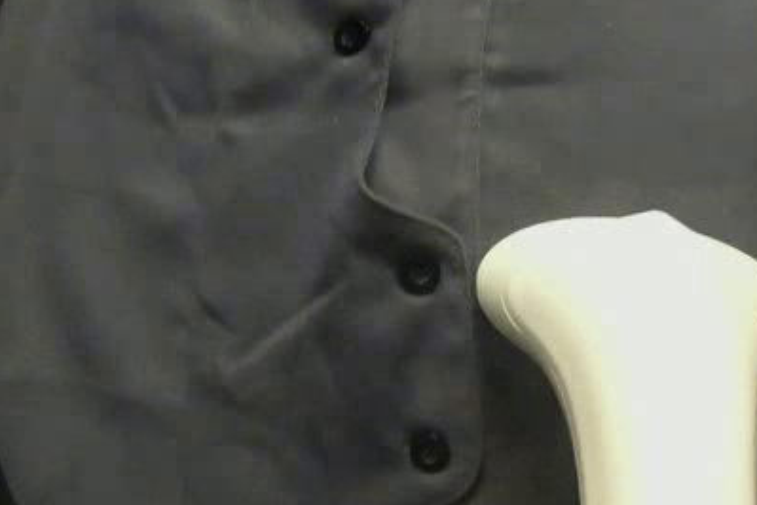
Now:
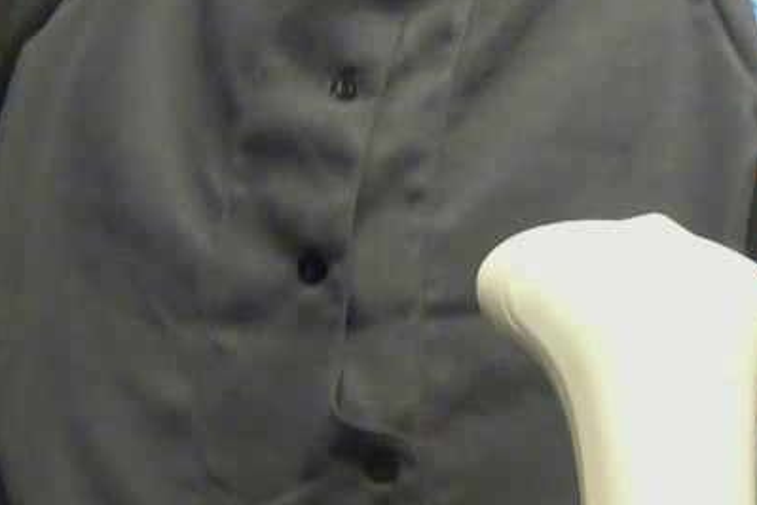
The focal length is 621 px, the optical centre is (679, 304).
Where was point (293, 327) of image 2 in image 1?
[321, 104]
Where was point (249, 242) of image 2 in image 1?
[280, 19]
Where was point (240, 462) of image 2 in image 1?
[241, 277]
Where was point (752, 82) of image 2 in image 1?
out of view
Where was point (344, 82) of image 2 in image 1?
out of view
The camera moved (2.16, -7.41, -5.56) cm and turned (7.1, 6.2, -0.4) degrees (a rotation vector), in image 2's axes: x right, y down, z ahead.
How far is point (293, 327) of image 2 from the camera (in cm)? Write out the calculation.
Match in image 1: (321, 104)
Lens distortion: too large to triangulate
Depth by eye: about 24.3 cm
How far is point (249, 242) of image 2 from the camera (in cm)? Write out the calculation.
Match in image 1: (280, 19)
Lens distortion: too large to triangulate
Depth by eye: about 23.5 cm
